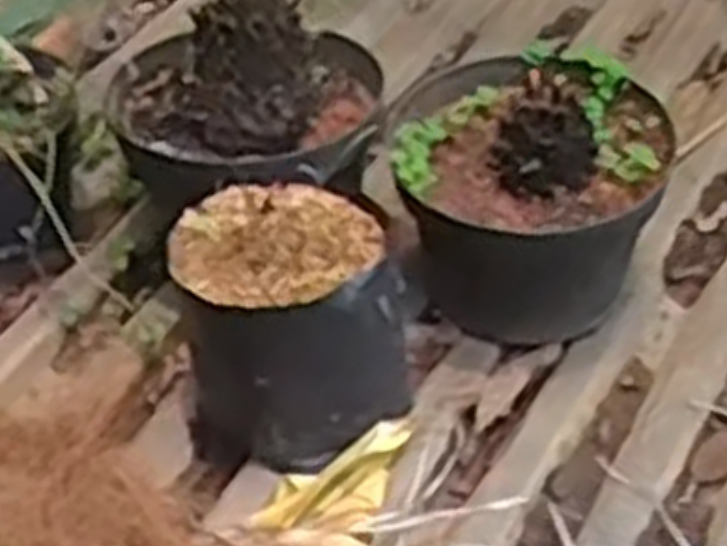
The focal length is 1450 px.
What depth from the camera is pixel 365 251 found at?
100.1cm

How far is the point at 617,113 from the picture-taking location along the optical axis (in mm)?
1116

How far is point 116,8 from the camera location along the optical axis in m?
1.49

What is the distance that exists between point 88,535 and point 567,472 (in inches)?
13.32

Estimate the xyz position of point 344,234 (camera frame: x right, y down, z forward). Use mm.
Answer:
(-13, -26, 1013)

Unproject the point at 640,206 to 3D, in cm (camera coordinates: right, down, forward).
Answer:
(19.4, -4.6, 101.2)

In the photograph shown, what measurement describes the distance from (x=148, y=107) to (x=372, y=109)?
0.18m

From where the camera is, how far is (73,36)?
148.7 cm

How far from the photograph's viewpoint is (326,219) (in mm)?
1018

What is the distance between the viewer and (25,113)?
1.18 m

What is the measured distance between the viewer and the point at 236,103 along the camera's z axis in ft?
3.61

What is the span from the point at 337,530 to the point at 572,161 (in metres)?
0.32

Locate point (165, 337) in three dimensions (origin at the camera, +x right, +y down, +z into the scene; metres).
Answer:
(-0.152, 0.050, 1.127)

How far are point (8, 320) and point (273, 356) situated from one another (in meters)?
0.31

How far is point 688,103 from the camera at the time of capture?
55.38 inches

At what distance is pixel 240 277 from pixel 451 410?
19.8cm

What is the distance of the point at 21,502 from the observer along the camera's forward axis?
86.7cm

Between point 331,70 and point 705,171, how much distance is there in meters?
0.35
